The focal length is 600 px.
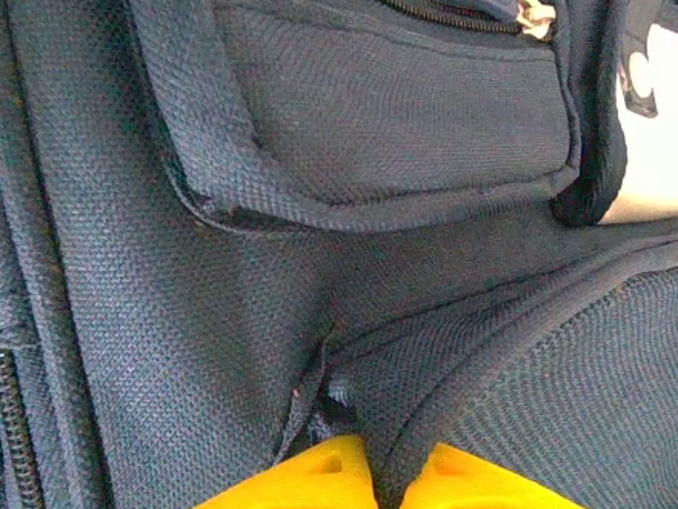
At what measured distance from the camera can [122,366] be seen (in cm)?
10.1

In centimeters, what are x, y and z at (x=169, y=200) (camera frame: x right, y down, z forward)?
(-2.7, -0.9, 9.7)

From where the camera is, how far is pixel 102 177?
92 mm

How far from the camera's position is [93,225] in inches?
3.70

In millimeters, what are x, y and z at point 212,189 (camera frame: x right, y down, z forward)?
(-19, -10, 93)

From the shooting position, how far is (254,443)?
0.106 metres

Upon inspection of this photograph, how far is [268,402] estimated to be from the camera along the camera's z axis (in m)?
0.108

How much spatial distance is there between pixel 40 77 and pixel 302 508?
0.071 m

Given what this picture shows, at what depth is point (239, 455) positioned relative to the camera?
105mm

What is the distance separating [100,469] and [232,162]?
0.060 m

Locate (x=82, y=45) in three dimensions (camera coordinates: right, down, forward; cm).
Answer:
(-3.8, -3.1, 8.9)

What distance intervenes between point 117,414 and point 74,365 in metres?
0.011

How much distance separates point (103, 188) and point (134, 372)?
3.1cm

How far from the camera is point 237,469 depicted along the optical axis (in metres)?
0.106

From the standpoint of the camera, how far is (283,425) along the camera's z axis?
0.360 feet

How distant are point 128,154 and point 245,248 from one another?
2.5 centimetres

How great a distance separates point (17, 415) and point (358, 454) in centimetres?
6.1

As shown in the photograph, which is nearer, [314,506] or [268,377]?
[314,506]

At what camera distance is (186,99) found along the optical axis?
89 mm
